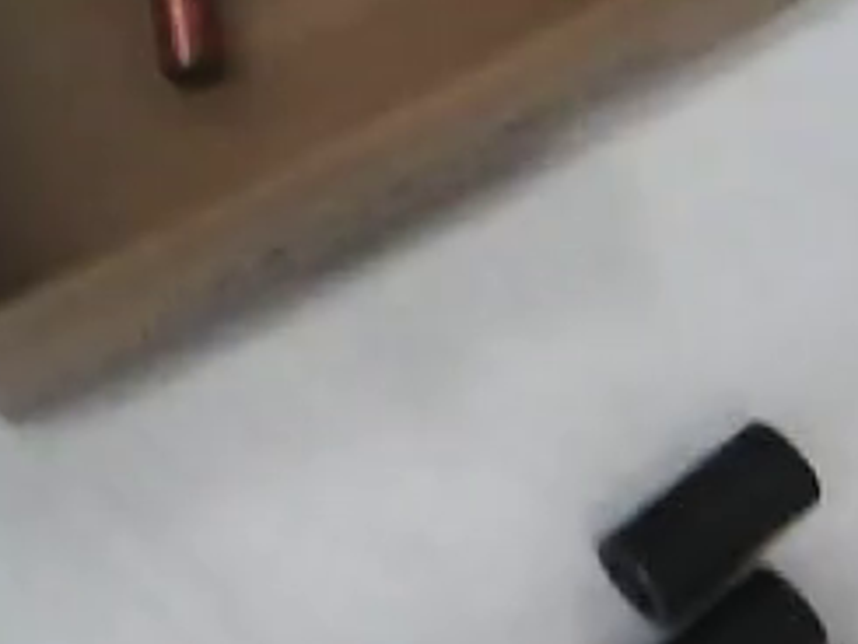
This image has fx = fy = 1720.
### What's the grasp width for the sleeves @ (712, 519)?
~0.7 in

